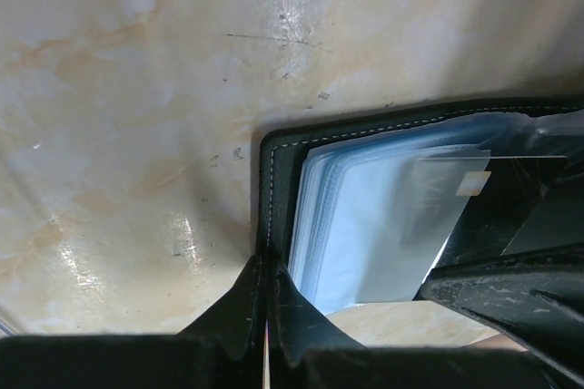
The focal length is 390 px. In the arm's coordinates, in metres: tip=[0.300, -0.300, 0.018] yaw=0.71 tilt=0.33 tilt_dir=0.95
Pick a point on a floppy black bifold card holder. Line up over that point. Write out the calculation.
Floppy black bifold card holder: pixel (286, 145)
Where the gripper would land: (261, 259)
Offset right in the image ≈ 0.006 m
Offset up in the image ≈ 0.056 m
Image right, in the arm's axes = (cos(yaw), sin(yaw)) = (cos(0.71), sin(0.71)) = (0.758, 0.652)
Image up, in the arm's axes = (-sin(yaw), cos(yaw)) = (-0.652, 0.758)
Move = offset right · image right + offset up · image up = 0.006 · (0.758, 0.652) + 0.056 · (-0.652, 0.758) = (-0.032, 0.046) m
New position = tip + move = (0.300, -0.300) + (-0.032, 0.046) = (0.268, -0.254) m
Distance to move = √((-0.032)² + 0.046²) = 0.056 m
Lined up before moving (within 0.02 m)? 0.056 ≥ 0.02, so no
